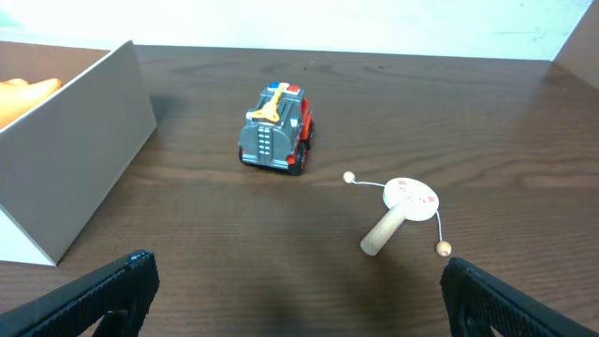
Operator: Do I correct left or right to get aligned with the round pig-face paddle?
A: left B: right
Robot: B
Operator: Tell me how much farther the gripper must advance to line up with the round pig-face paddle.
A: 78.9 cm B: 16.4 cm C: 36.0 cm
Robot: B
